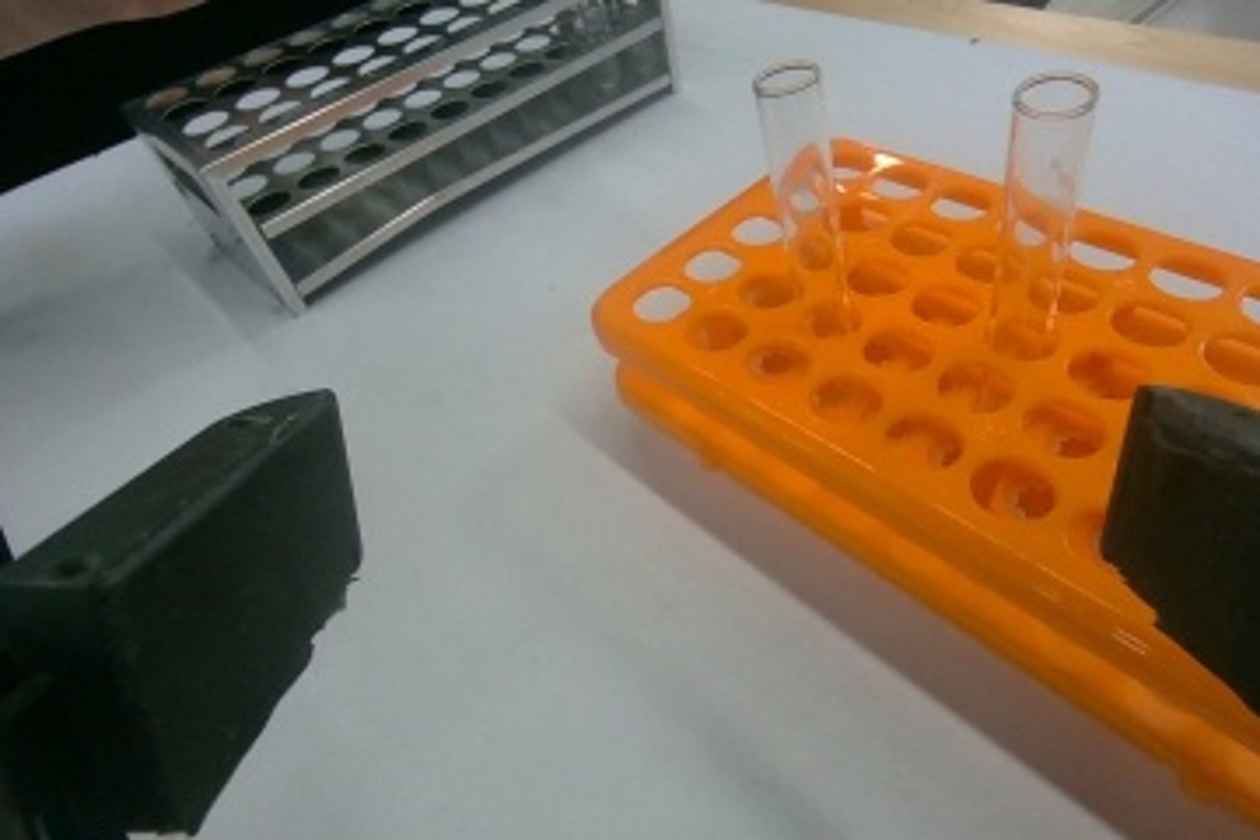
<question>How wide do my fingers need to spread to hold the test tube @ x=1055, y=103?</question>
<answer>0.5 inches</answer>
